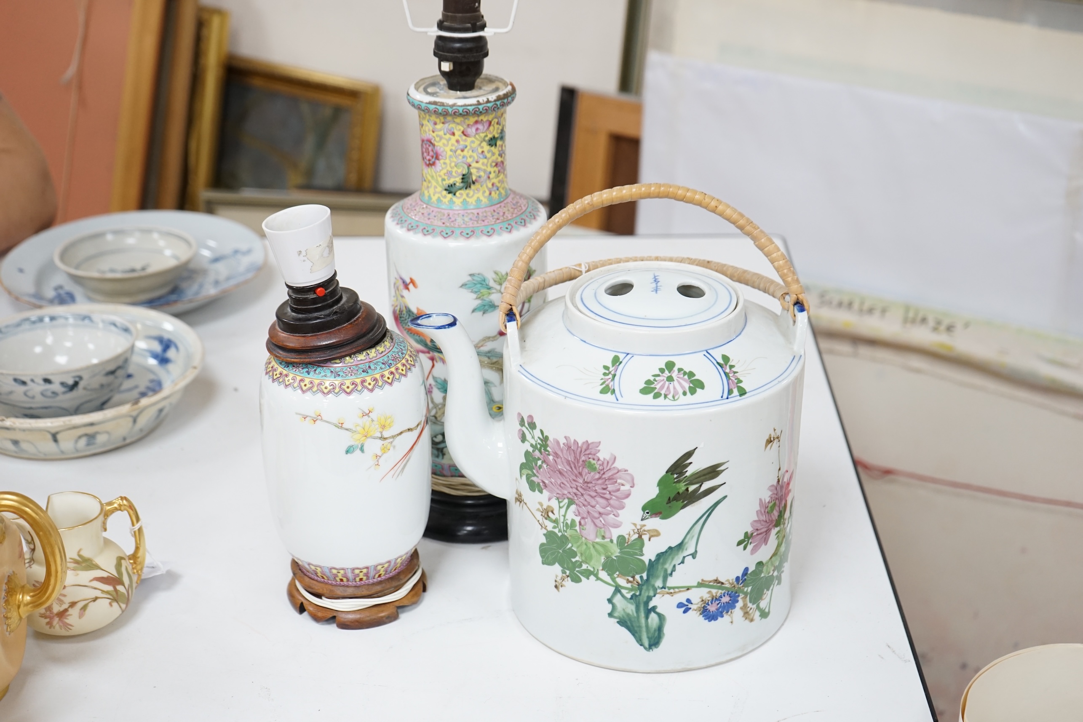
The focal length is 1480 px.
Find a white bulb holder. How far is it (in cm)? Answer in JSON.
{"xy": [302, 244], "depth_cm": 78.8}
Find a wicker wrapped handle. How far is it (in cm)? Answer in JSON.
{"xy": [643, 194], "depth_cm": 82.5}
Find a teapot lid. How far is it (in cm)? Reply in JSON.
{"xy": [653, 308], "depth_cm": 81.0}
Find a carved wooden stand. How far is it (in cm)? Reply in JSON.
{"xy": [351, 592], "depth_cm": 87.6}
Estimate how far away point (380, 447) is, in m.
0.82
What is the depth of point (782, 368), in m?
0.81
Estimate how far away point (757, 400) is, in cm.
79.1
